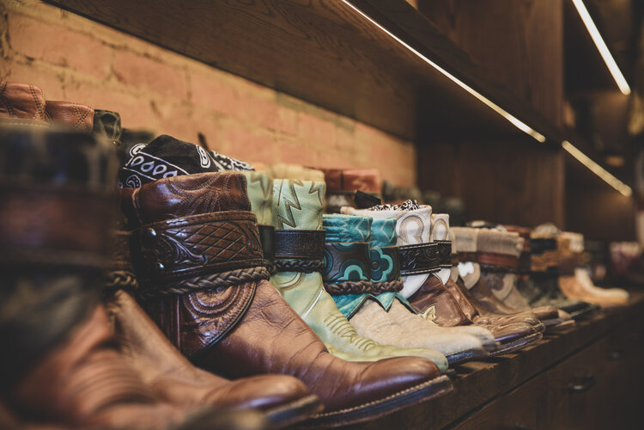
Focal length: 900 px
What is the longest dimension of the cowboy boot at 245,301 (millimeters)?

308 mm

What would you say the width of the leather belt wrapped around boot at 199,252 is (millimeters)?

66 mm

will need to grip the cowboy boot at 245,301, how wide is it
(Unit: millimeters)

105 mm

